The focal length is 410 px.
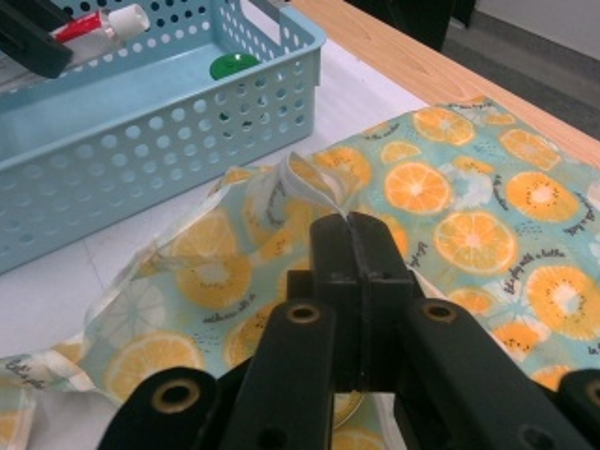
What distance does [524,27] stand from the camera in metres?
1.543

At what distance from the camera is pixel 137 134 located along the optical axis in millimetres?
247

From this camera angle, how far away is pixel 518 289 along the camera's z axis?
9.50 inches

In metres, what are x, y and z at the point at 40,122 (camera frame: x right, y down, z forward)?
(-0.236, -0.093, 0.372)

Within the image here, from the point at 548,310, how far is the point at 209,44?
40.1 cm

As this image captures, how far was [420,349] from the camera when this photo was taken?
0.065 meters

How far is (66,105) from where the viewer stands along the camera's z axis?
0.385m

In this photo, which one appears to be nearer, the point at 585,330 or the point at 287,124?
the point at 585,330

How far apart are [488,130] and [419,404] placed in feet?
1.026

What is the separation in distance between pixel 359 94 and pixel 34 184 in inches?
10.53

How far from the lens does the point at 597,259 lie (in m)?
0.247

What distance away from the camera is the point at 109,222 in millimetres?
286

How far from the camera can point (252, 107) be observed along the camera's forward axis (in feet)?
0.920

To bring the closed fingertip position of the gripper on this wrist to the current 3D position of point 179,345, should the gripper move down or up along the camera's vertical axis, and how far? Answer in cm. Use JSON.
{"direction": "down", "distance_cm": 5.8}

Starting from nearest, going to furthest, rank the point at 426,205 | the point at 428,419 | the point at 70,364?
1. the point at 428,419
2. the point at 70,364
3. the point at 426,205

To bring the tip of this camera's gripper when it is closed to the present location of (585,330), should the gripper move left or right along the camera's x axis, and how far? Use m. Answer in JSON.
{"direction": "right", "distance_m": 0.150}

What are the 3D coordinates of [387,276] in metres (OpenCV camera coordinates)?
(0.018, 0.010, 0.082)

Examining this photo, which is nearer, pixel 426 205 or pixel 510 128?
pixel 426 205

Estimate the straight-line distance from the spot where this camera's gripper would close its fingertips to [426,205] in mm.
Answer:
191

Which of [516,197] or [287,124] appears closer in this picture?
[516,197]

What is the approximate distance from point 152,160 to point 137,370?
13.1cm

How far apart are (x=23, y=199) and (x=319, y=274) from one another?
0.228 meters

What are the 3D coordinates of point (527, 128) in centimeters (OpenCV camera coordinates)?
(19.1, -8.1, 33.5)

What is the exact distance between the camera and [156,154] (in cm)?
26.6

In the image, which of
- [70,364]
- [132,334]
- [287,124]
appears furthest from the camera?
[287,124]

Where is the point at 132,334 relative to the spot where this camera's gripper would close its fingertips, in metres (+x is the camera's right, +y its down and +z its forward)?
(-0.102, 0.051, 0.109)

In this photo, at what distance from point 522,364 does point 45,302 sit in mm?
286
